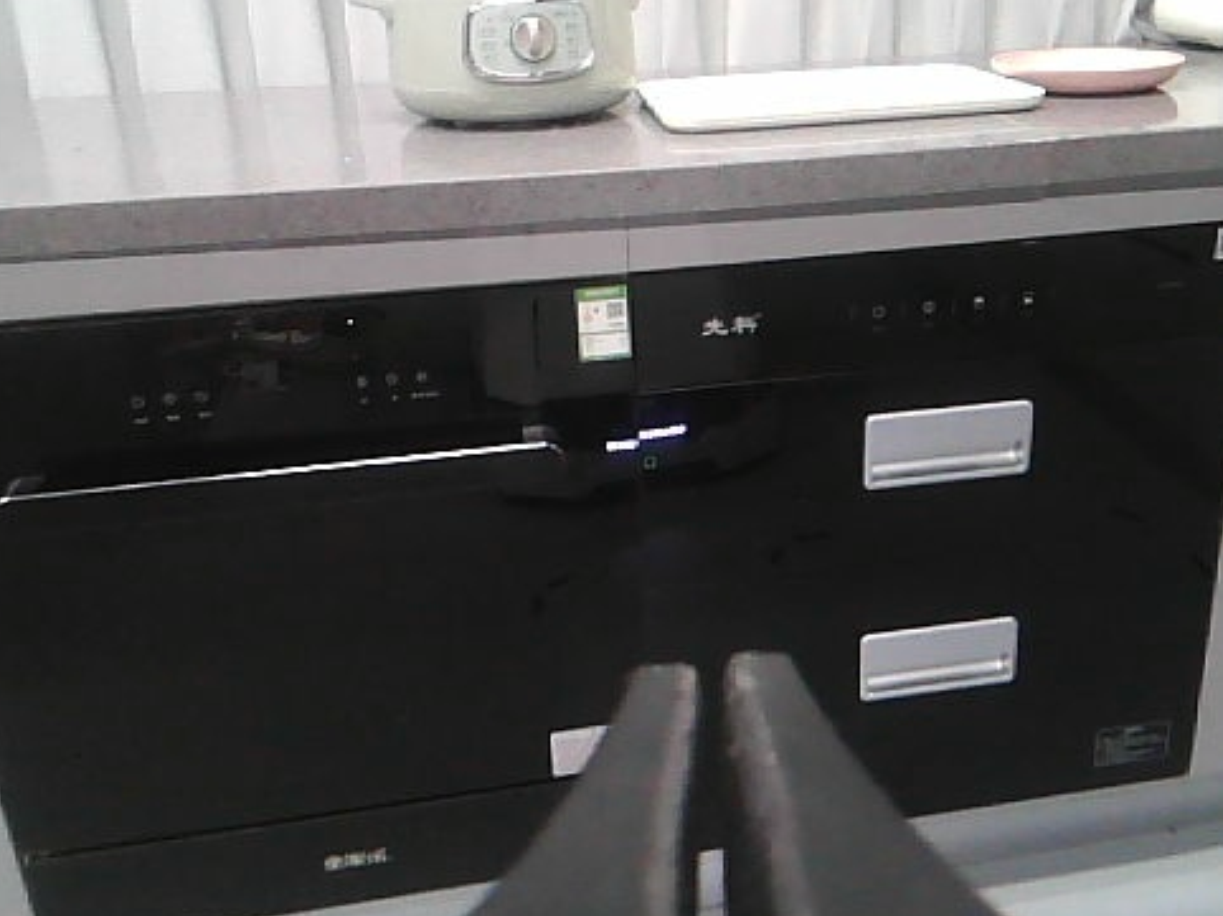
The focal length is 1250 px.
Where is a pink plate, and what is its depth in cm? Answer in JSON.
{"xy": [1031, 64], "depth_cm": 134.5}
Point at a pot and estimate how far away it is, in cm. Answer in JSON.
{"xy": [496, 44], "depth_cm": 114.5}
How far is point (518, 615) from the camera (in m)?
1.153
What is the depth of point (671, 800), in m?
0.089
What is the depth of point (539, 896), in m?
0.078
